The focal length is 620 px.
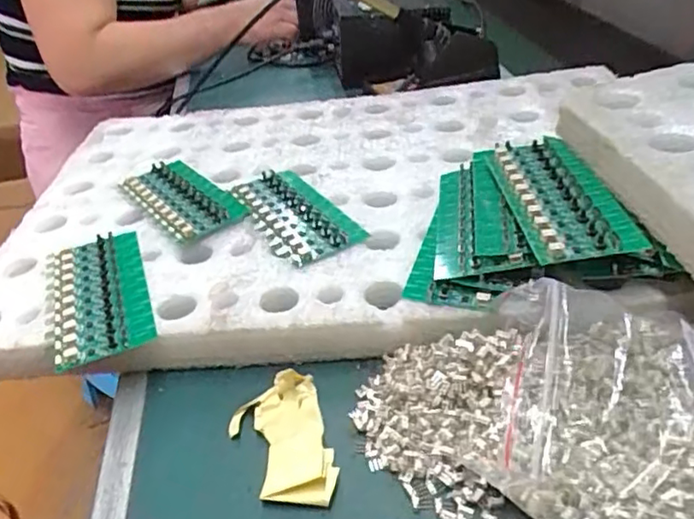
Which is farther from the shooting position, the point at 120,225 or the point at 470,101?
the point at 470,101

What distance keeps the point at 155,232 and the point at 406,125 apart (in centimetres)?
26.9

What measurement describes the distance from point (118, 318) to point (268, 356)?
102mm

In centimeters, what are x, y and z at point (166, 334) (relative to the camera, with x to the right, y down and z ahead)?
(-11.6, 4.8, 40.0)

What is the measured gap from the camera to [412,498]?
32.0 cm

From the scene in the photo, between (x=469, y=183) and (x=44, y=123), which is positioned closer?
(x=469, y=183)

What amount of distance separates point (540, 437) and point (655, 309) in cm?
13.8

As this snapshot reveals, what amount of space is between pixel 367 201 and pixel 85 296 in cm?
22.6

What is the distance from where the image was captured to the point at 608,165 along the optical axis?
399 mm

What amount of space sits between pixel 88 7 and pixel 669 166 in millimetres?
783

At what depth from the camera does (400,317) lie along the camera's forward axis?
1.268 feet

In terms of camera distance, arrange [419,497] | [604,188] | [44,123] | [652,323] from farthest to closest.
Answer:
[44,123], [604,188], [652,323], [419,497]

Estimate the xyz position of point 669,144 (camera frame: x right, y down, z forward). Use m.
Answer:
(0.199, -0.071, 0.382)

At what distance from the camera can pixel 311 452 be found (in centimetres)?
33.9

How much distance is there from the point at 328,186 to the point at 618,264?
0.25m

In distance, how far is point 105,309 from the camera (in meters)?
0.42

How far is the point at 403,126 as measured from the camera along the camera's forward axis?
0.62 metres

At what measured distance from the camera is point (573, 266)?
0.39m

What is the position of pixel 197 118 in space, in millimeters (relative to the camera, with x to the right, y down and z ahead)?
(-166, -157, 690)

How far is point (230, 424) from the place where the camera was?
1.214 feet

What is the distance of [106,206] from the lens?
1.774 ft

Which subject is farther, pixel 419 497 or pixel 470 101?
pixel 470 101

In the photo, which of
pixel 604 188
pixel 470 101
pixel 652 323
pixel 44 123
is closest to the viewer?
pixel 652 323
